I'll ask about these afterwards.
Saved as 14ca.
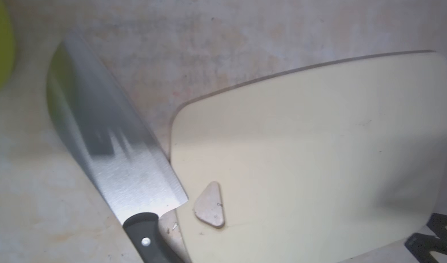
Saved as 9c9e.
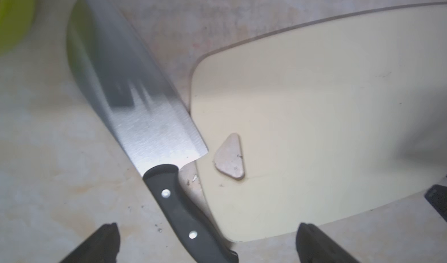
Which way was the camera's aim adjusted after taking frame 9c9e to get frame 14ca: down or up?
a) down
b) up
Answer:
b) up
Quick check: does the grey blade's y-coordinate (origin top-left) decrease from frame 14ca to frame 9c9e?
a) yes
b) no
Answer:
a) yes
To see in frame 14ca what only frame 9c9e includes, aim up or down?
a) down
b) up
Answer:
a) down
